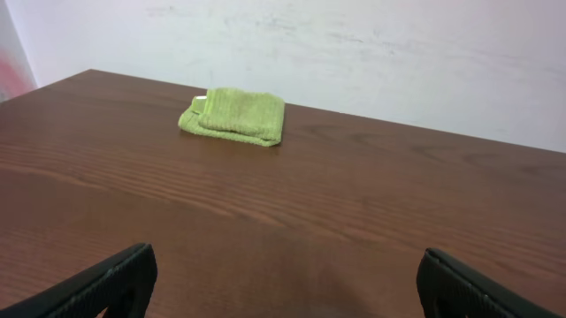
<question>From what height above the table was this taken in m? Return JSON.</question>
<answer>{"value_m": 0.244}</answer>
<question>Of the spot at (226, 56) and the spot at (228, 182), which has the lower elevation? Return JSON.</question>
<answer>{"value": "spot at (228, 182)"}</answer>
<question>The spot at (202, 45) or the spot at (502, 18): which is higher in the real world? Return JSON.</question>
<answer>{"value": "spot at (502, 18)"}</answer>
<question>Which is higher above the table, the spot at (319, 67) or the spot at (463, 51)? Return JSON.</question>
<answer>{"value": "spot at (463, 51)"}</answer>
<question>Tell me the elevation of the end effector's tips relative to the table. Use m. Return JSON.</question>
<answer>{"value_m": 0.163}</answer>
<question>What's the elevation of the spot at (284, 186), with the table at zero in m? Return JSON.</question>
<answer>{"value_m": 0.000}</answer>
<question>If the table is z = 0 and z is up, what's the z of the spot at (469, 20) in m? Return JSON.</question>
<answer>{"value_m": 0.206}</answer>
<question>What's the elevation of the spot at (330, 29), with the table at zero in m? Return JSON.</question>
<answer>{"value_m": 0.156}</answer>
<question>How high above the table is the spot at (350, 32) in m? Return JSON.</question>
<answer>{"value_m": 0.157}</answer>
